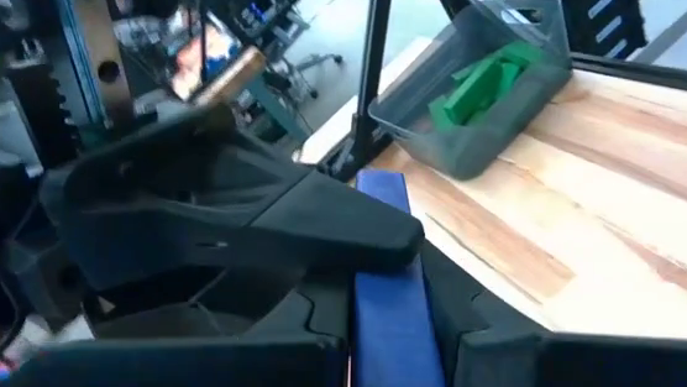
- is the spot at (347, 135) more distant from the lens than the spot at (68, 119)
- yep
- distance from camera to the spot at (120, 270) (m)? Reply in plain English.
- Around 0.098 meters.
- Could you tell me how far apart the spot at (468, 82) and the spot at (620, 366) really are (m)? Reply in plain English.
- roughly 0.441 meters
